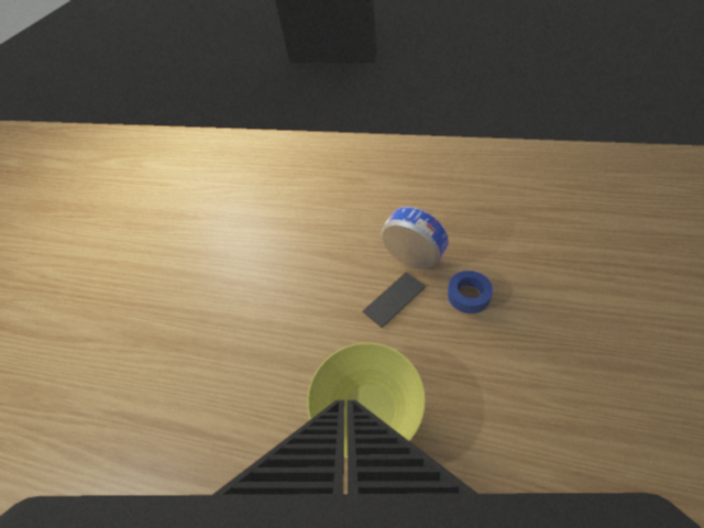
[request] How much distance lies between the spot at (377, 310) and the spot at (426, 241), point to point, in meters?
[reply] 0.107
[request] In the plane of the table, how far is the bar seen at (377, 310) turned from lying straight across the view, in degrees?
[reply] 44
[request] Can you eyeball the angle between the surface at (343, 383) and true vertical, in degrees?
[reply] 38
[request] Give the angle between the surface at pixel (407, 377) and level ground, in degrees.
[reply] 54
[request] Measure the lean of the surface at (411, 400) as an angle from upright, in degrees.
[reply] 36
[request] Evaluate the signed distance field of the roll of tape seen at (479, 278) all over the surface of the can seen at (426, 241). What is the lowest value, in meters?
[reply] 0.025
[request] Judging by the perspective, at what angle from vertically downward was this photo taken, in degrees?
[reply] 39
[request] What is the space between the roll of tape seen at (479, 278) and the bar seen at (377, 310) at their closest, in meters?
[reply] 0.029
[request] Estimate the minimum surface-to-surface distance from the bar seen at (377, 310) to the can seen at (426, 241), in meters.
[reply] 0.010
